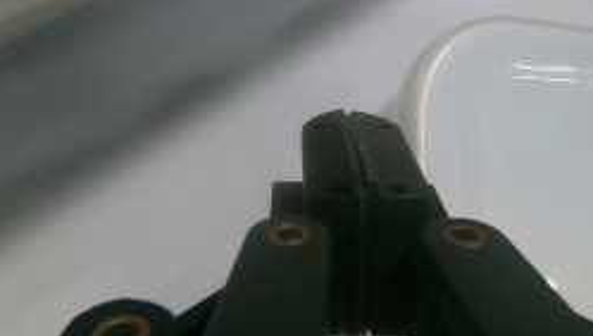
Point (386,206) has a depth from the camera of 86mm.
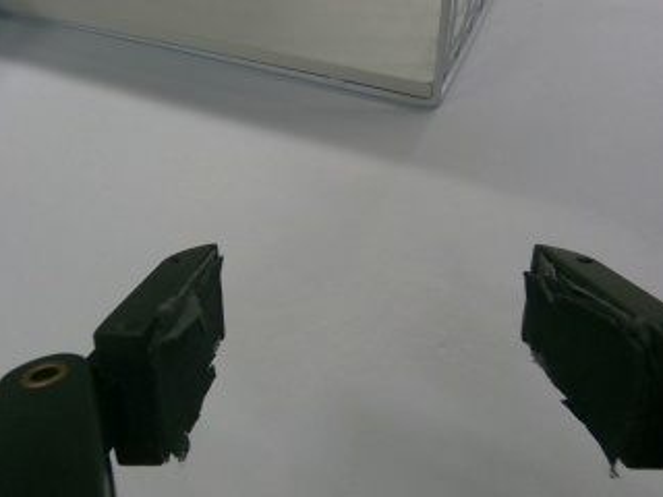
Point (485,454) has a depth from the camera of 151mm.
